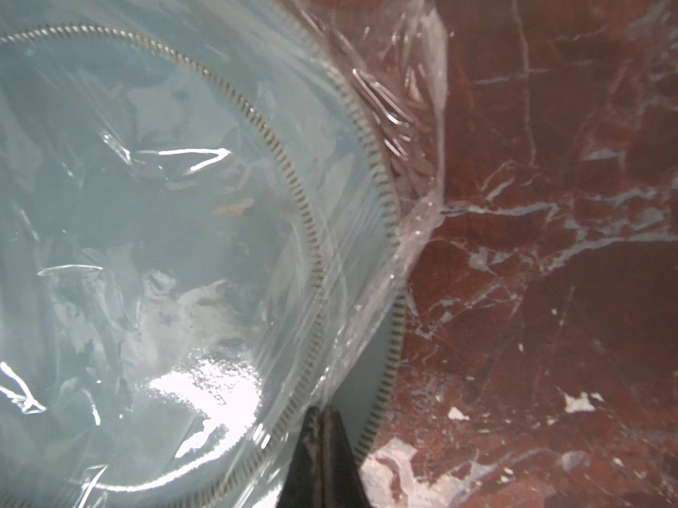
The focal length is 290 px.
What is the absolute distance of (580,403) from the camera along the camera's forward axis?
0.407 ft

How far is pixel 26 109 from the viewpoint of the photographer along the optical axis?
3.90 inches

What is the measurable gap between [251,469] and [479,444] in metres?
0.094

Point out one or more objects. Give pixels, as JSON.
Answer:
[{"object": "plate", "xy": [362, 373]}]

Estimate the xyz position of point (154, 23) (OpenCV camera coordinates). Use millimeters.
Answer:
(-66, -77, 98)

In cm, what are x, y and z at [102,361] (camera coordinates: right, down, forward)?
(-9.4, 4.0, 10.6)

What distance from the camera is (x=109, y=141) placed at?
0.332ft

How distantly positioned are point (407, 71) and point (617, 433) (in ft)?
0.530

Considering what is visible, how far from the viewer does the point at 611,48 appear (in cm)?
11.6

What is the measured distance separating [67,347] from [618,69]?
0.235 m

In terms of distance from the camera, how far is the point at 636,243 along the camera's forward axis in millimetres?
121

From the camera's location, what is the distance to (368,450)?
11.7 cm

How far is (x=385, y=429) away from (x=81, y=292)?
13.2cm

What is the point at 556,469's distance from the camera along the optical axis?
4.93 inches

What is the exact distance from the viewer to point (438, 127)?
11.3 cm
